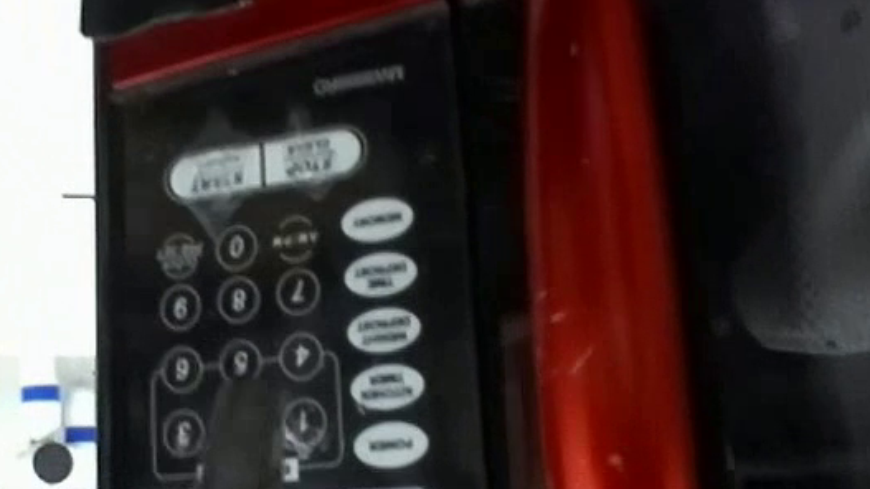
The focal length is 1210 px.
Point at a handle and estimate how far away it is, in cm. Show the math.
Location: (605, 308)
Endpoints: (528, 288), (676, 271)
Size in pixels = sqrt((676 - 528)^2 + (288 - 271)^2) = 149 px
Physical size: about 2.8 cm
Distance from the camera = focal length * physical size / size in pixels = 1210 * 2.8 / 149 = 22.7 cm
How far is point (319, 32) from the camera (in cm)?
29.6
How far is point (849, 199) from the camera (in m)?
0.248
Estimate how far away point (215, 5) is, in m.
0.305
